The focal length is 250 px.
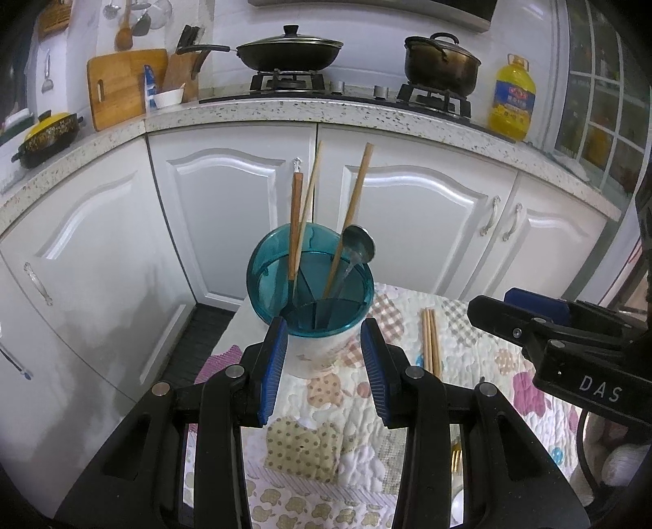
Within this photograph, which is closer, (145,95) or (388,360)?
(388,360)

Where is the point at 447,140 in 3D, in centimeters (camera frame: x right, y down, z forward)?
(22.8, -23.0, 37.8)

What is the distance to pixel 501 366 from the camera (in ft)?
0.93

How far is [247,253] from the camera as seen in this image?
0.68 meters

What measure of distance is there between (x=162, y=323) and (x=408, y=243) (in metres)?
0.78

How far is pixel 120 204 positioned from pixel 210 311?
569mm

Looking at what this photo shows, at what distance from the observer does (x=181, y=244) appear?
2.300ft

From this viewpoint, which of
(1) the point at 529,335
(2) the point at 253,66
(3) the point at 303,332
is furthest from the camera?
(2) the point at 253,66

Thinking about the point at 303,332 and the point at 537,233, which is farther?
the point at 537,233

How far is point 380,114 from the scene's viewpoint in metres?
0.37

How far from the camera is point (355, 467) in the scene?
19.6 centimetres

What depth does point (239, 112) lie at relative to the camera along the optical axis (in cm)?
40.2

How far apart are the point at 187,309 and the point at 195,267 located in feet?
0.62

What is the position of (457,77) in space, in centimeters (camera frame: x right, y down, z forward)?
(35.7, -49.8, 45.1)

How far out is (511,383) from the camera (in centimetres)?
26.0

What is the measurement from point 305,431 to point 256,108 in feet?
1.69

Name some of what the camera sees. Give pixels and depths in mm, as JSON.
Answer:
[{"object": "metal spoon", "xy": [358, 245], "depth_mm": 242}, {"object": "utensil holder", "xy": [310, 292], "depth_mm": 282}]

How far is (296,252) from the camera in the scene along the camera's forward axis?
267 millimetres
